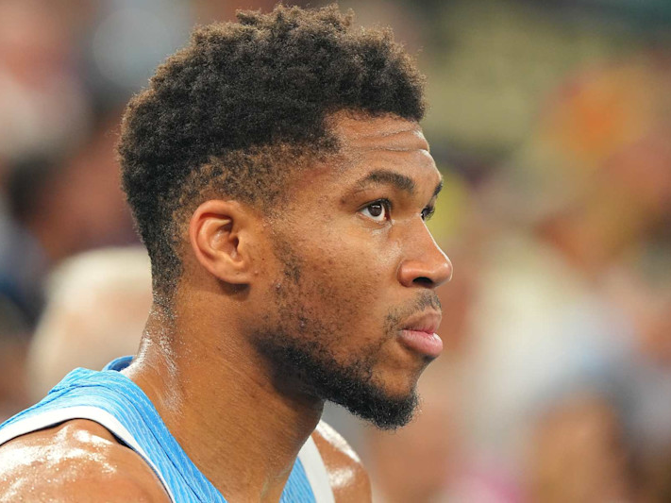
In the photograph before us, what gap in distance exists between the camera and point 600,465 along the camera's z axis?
10.3 m

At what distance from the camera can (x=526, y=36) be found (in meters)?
12.0

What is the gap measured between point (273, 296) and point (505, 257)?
6991 mm

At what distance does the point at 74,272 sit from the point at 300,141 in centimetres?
366

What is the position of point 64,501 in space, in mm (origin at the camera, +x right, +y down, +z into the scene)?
(-454, 420, 3127)

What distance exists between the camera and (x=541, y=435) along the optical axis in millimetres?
10000

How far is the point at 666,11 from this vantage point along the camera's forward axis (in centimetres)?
1245

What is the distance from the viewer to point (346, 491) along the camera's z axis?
17.1 ft

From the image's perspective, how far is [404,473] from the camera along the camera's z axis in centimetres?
931

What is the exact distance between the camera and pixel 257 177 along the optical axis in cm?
407

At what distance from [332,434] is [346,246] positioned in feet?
5.43

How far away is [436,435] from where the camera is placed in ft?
31.3

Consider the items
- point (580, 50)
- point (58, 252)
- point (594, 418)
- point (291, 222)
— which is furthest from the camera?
point (580, 50)

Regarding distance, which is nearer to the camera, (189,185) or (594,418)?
(189,185)

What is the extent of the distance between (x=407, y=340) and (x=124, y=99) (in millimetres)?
5073

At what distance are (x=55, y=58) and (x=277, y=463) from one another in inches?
181

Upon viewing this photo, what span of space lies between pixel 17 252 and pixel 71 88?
1.02 metres

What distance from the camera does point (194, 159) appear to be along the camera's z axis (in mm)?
4172

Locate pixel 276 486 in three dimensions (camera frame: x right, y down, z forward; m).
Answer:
(-0.14, 0.56, 4.43)

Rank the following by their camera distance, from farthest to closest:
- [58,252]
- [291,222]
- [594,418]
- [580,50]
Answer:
[580,50] > [594,418] > [58,252] > [291,222]

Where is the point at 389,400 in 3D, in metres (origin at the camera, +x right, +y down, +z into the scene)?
(0.12, 0.33, 4.08)

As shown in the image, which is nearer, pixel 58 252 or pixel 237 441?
pixel 237 441

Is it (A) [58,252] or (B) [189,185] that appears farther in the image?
(A) [58,252]
